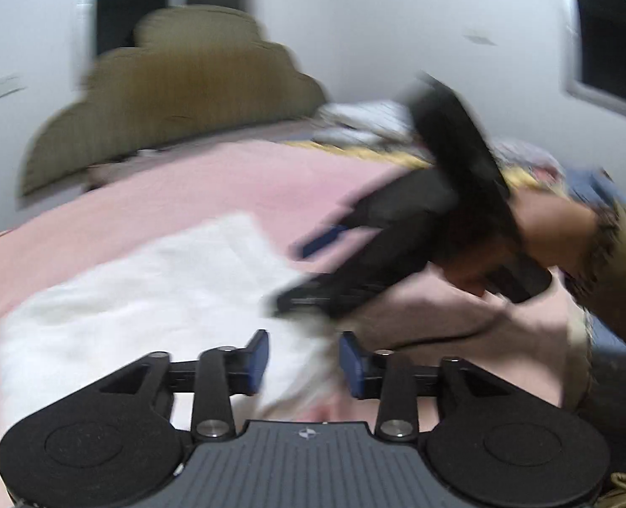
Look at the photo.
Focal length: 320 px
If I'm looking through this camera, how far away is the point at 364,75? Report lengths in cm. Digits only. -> 197.4
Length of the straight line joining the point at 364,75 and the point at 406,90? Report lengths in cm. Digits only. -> 34.6
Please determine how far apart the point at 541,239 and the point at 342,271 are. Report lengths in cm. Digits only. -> 13.1
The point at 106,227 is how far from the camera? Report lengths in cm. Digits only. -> 41.6
